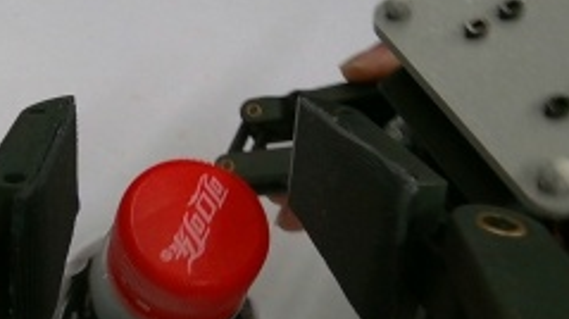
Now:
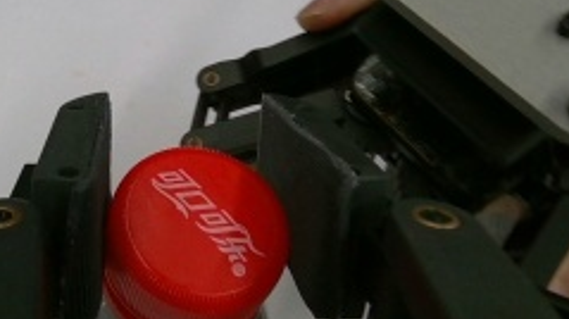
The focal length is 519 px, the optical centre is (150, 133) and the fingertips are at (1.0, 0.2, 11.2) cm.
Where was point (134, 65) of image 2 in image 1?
[189, 94]
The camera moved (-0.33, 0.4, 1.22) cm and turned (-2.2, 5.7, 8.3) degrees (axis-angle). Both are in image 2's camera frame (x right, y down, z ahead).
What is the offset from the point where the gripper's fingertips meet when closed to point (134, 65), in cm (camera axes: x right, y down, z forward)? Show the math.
In image 1: (189, 94)
Lens distortion: small
Corrected for the turn = (189, 94) rotated by (2.2, -5.7, -8.3) degrees = (130, 73)
Shift in y = 73 − 65 = 8 px, too small to triangulate
Depth by eye ≈ 35.2 cm
Right of the camera = (x − centre x) × depth ÷ focal length = (134 − 150) × 35.2 ÷ 519 = -1.1 cm
Down from the camera = (y − centre y) × depth ÷ focal length = (65 − 133) × 35.2 ÷ 519 = -4.6 cm
From the fingertips = (right, down, depth) − fingertips = (-1.1, -4.6, 35.2) − (1.0, 0.2, 11.2) = (-2.1, -4.8, 24.0) cm
Between the fingers? no
